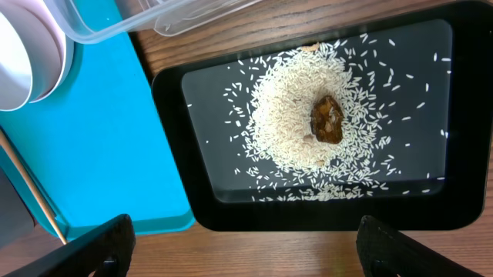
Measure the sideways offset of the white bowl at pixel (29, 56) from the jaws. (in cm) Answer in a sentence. The horizontal offset in the image from the tool tip to the white bowl at pixel (29, 56) is 21.2 cm to the left.
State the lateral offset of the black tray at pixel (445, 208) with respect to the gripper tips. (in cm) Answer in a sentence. The lateral move that lines the hand up with the black tray at pixel (445, 208) is 19.2 cm to the right.
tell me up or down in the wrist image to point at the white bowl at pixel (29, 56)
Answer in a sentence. To face the white bowl at pixel (29, 56) head-on, the arm should shift in its camera frame up.
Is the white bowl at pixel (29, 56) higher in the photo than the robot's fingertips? Yes.
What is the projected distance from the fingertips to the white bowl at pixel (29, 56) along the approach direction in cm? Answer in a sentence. The fingertips would draw level with the white bowl at pixel (29, 56) after a forward move of 18.0 cm.
